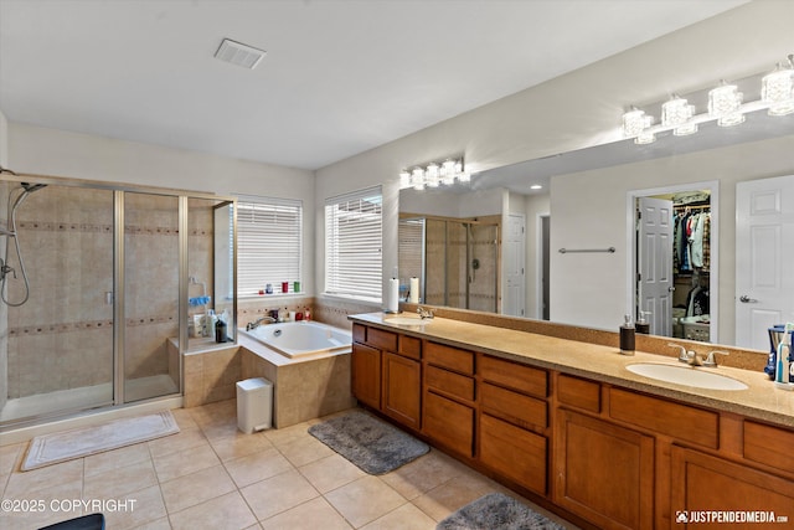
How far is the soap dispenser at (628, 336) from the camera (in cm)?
206.4
